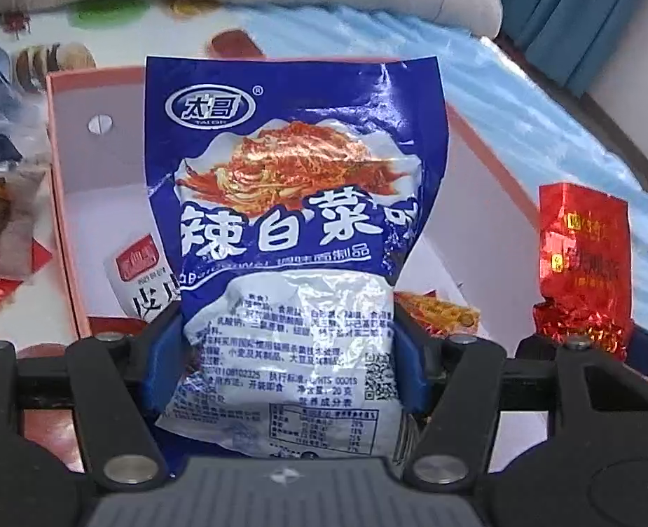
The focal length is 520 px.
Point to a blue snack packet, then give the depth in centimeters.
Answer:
[294,200], 15.7 centimeters

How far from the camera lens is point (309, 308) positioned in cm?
13.0

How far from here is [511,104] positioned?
0.670m

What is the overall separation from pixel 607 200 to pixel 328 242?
0.163 meters

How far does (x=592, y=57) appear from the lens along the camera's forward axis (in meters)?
1.868

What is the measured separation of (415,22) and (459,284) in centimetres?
46.4

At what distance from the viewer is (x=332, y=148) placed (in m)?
0.170

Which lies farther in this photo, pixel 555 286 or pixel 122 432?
pixel 555 286

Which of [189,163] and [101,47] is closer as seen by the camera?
[189,163]

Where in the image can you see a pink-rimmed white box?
[64,144]

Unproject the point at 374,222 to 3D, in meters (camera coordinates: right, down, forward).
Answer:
(0.015, -0.012, 0.153)

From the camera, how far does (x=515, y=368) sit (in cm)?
9.7

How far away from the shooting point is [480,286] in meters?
0.422

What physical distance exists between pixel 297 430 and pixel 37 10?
598mm

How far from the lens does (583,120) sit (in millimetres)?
1985

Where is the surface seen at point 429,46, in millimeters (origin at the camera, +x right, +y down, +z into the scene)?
(154, -304, 691)

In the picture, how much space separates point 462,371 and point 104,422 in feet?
0.202

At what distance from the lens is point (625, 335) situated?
0.209 m

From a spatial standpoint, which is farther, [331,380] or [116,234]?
[116,234]
